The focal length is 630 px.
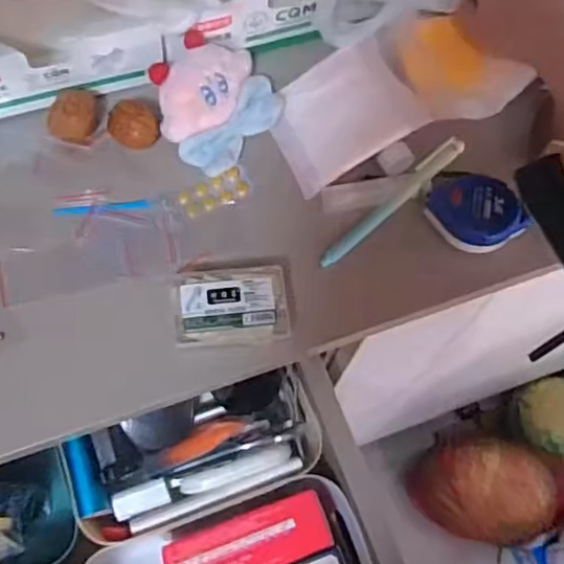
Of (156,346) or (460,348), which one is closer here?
(156,346)

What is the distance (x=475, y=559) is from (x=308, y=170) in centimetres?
115.4

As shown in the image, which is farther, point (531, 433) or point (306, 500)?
point (531, 433)

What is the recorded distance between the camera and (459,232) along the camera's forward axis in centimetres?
47.0

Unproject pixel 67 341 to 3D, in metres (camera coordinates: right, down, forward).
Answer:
(-0.153, 0.042, 0.442)

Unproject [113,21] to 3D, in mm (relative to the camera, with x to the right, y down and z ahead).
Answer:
(-130, -200, 476)

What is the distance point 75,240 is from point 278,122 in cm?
18.2

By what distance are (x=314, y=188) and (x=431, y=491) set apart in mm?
1039

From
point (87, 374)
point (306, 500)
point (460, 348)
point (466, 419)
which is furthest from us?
point (466, 419)

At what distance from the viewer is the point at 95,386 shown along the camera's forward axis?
44.2cm

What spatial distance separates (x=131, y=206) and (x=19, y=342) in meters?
0.127

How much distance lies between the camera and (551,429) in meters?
1.302

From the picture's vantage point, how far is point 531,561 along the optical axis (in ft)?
4.298

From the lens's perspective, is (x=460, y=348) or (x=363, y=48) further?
(x=460, y=348)

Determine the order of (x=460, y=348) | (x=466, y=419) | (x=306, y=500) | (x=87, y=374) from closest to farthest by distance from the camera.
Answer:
(x=87, y=374), (x=306, y=500), (x=460, y=348), (x=466, y=419)

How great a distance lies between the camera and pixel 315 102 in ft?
1.630

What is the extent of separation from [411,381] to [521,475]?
0.911 ft

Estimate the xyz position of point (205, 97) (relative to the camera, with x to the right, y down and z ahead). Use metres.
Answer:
(-0.059, -0.142, 0.481)

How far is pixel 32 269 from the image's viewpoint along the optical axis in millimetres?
450

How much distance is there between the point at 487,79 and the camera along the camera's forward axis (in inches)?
19.05

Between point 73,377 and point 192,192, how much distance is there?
6.41 inches

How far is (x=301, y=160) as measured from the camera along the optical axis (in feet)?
1.618

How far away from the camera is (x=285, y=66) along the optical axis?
1.875 feet
